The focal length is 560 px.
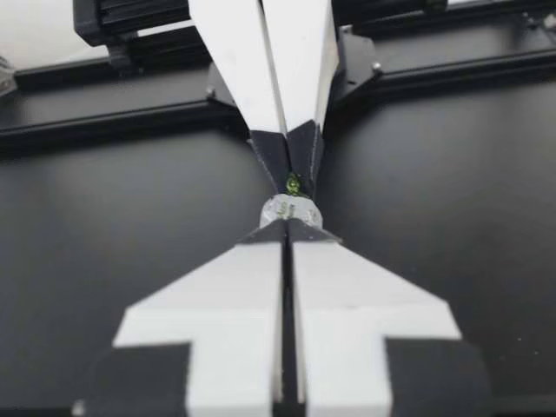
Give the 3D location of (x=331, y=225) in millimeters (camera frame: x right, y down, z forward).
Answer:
(30, 17, 465)

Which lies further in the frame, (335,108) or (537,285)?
(335,108)

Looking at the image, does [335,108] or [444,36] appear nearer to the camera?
[335,108]

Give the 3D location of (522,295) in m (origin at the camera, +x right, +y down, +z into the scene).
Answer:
(0.156, 0.062, 0.381)

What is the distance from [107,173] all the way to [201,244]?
0.172 meters

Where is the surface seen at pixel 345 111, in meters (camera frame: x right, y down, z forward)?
(0.054, -0.102, 0.601)

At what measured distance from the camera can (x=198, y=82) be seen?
0.710m

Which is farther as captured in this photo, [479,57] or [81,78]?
[81,78]

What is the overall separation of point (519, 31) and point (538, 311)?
1.451 feet

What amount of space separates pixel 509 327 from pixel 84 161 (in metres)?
0.460

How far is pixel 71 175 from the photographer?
585 millimetres

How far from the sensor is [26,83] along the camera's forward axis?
2.574 feet

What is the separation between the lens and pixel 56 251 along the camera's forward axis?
49.2 centimetres

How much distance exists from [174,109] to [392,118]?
0.801 ft

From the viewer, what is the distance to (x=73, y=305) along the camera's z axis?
0.438 metres

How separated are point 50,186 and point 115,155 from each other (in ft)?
0.239

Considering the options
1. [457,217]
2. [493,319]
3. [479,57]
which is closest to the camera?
[493,319]

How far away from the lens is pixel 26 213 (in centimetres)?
54.5

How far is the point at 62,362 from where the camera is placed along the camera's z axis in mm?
395

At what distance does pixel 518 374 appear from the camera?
0.336 m

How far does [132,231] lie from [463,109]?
0.349 m

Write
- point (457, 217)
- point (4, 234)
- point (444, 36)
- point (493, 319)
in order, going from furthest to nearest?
1. point (444, 36)
2. point (4, 234)
3. point (457, 217)
4. point (493, 319)

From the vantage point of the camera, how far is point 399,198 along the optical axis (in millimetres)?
477
